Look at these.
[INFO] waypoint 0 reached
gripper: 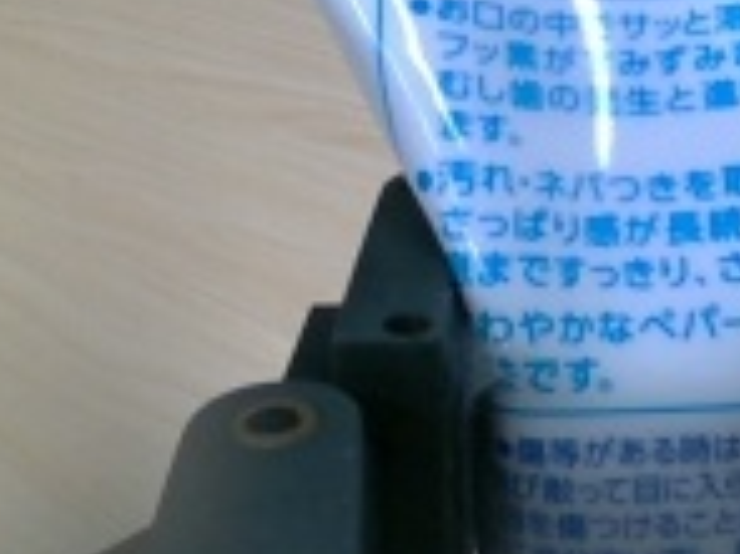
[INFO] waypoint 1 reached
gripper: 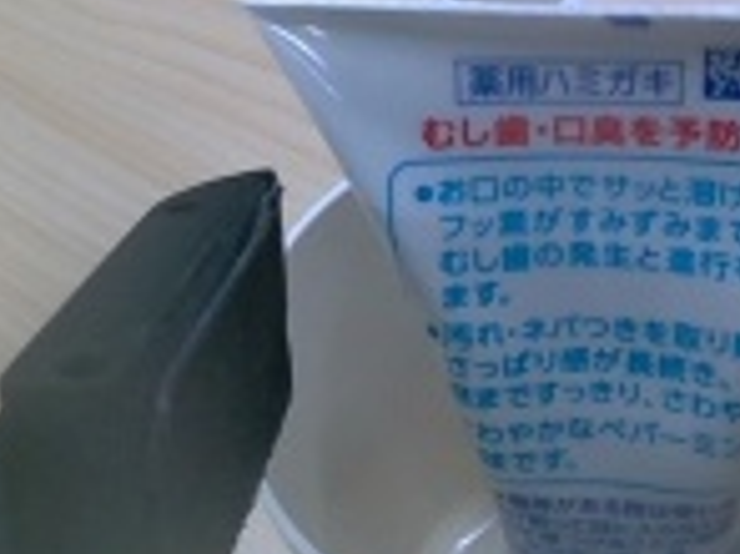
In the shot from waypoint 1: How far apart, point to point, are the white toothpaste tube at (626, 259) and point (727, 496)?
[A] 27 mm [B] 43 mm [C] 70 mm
A
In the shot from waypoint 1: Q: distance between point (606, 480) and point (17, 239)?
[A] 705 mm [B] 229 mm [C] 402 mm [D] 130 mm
B
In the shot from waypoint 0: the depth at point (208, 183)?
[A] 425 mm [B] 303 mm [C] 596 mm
A
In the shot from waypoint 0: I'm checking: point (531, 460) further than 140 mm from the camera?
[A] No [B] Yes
A
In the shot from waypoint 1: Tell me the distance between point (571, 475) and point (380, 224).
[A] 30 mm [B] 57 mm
A
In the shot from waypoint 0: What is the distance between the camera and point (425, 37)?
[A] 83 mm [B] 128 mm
A
